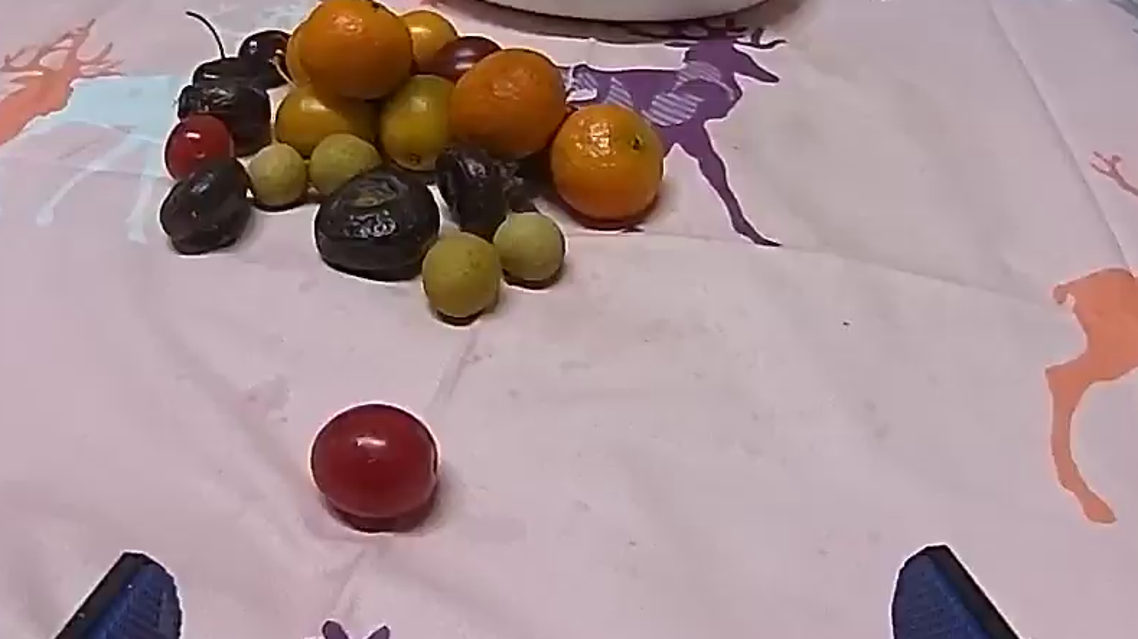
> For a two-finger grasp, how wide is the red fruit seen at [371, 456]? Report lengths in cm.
3.2
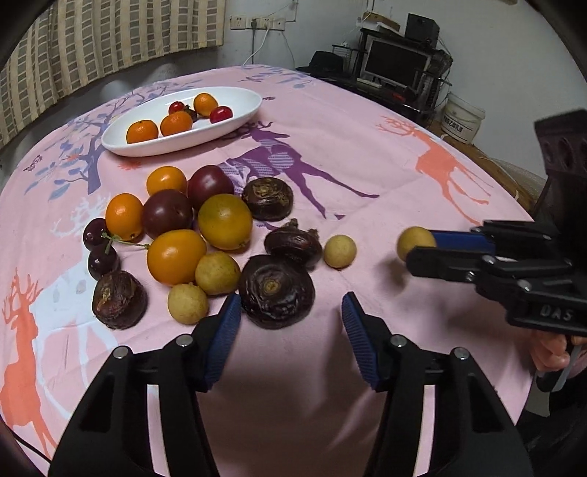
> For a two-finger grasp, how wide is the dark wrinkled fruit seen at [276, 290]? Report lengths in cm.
4.4
